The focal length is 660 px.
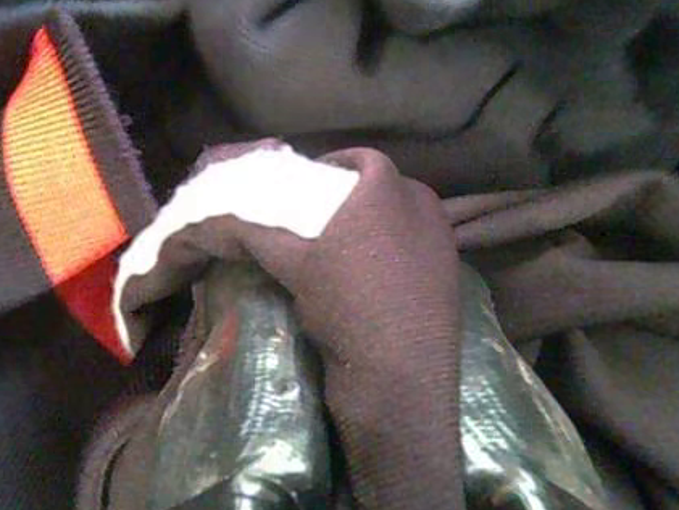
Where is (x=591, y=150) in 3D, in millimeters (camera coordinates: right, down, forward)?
(41, -17, 109)

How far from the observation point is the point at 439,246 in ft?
0.218

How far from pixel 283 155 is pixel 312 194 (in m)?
0.011

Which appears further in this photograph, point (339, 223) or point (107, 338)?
point (107, 338)

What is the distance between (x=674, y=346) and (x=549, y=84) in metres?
0.042

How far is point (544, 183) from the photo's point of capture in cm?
10.7

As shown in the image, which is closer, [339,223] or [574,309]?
[339,223]

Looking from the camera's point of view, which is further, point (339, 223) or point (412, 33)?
point (412, 33)

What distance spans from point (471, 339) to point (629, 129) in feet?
0.209

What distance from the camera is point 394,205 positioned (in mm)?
67

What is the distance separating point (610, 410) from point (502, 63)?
0.166 ft

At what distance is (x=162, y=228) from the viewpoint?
78mm

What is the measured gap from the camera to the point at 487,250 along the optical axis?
9.7 centimetres

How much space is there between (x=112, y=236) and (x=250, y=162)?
0.023m

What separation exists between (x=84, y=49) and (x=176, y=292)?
1.34 inches

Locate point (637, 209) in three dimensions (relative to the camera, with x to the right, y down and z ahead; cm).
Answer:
(4.5, -0.7, 10.3)

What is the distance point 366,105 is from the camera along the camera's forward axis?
0.297ft

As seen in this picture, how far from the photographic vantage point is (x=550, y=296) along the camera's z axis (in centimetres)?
9.5

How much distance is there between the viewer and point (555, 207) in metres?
0.097

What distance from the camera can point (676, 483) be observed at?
9.1 cm

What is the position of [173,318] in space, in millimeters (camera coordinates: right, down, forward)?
(-24, 9, 93)
